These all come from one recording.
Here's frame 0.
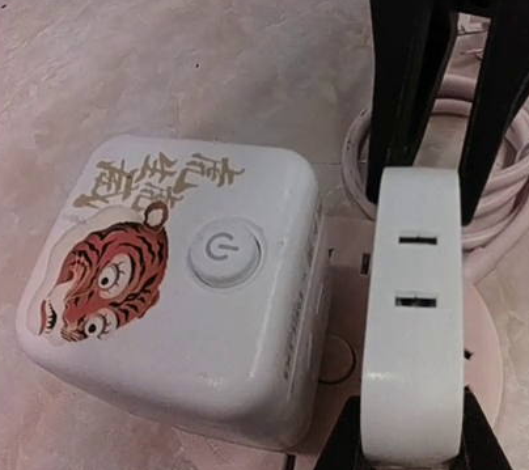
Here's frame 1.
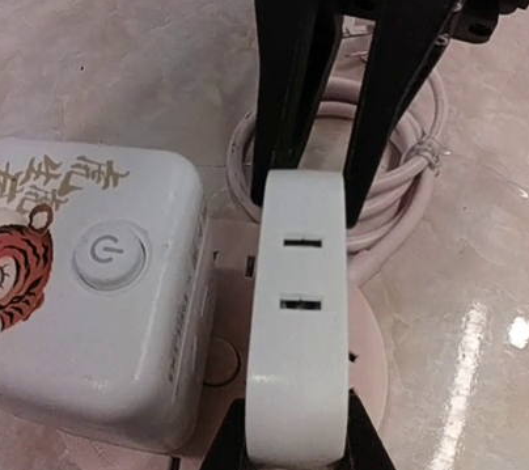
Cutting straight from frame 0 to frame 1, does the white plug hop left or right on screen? left
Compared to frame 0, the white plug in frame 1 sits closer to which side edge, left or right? left
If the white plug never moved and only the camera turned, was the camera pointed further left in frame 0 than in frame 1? yes
